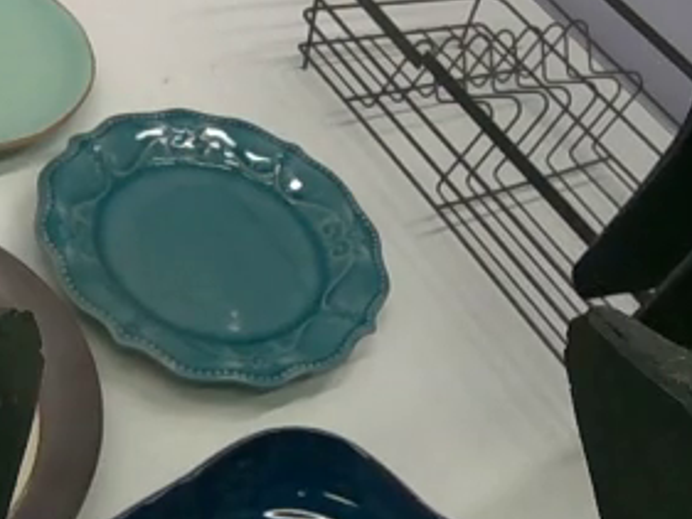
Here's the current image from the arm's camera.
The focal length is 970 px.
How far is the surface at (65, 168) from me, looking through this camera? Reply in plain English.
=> The range from the camera to the surface at (65, 168) is 536 mm.
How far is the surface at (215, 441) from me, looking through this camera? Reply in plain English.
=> The range from the camera to the surface at (215, 441) is 481 mm.
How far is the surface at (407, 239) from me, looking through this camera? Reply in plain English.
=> The range from the camera to the surface at (407, 239) is 637 mm.
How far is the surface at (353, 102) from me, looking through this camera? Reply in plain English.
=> The range from the camera to the surface at (353, 102) is 717 mm.
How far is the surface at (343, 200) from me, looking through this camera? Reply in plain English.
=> The range from the camera to the surface at (343, 200) is 606 mm.
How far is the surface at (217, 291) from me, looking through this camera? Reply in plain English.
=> The range from the camera to the surface at (217, 291) is 540 mm.
